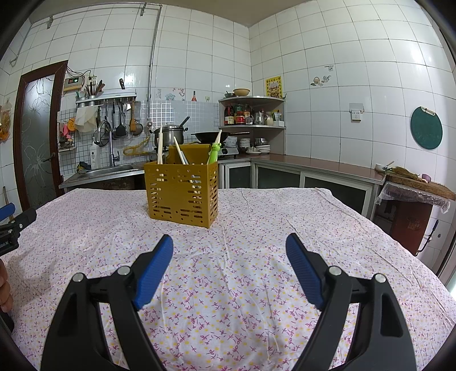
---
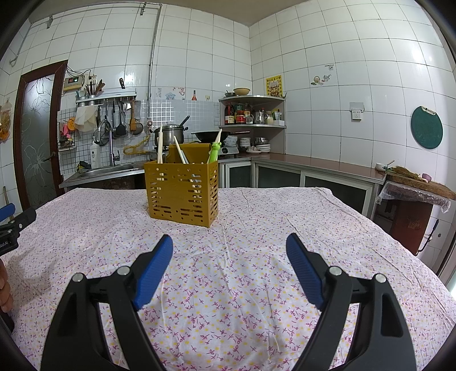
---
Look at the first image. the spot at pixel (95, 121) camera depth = 1.101 m
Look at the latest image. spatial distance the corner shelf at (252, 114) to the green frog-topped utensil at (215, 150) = 1.702 m
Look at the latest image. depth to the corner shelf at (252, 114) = 1.881 m
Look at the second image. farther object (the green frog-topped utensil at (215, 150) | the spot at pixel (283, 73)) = the spot at pixel (283, 73)
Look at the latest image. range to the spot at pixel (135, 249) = 0.263 m
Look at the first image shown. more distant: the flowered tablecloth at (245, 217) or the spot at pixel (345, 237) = the flowered tablecloth at (245, 217)
